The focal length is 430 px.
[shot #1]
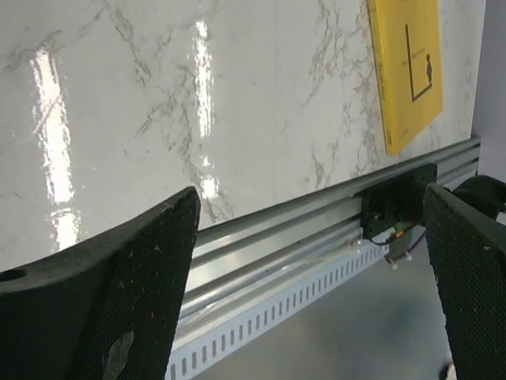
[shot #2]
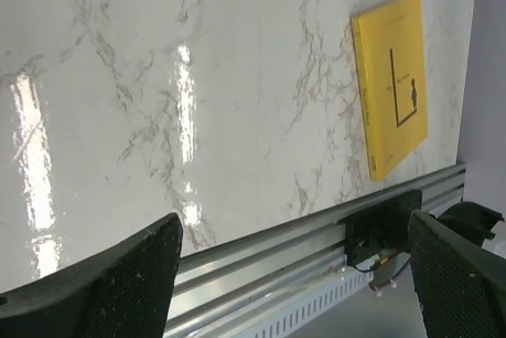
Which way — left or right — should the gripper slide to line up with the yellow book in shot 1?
right
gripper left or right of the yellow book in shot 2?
left
